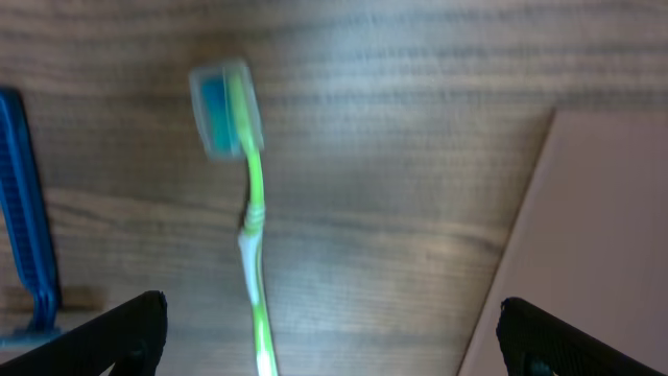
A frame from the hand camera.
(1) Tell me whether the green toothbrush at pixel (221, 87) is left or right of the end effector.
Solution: Left.
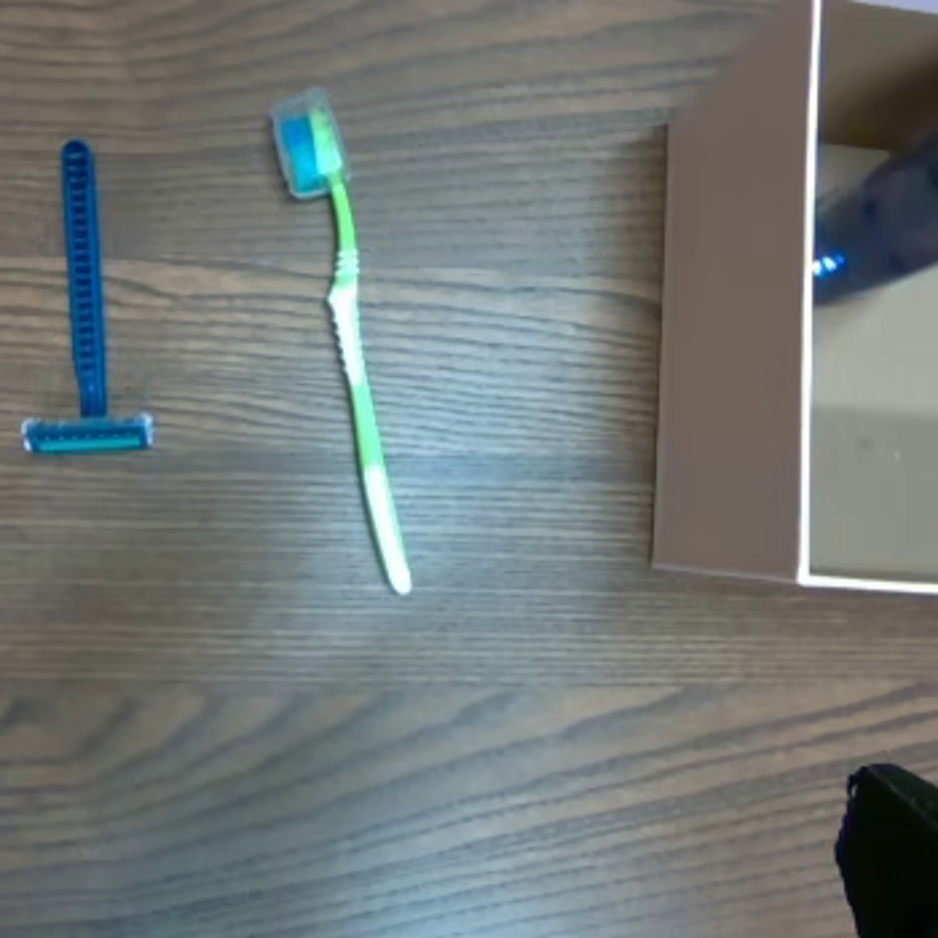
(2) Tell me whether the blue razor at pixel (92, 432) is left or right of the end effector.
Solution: Left.
